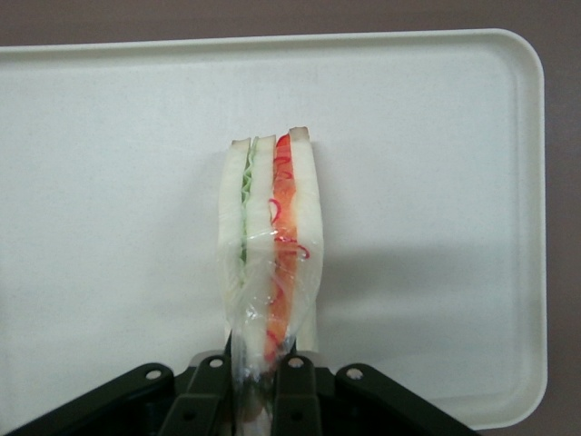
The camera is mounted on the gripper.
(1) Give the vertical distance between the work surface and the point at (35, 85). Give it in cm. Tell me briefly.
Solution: Relative to the work surface, the height of the point at (35, 85) is 0.0 centimeters.
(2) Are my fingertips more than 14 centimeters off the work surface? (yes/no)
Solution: No
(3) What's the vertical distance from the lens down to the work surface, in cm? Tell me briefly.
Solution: The lens's height over the work surface is 23.1 centimeters.
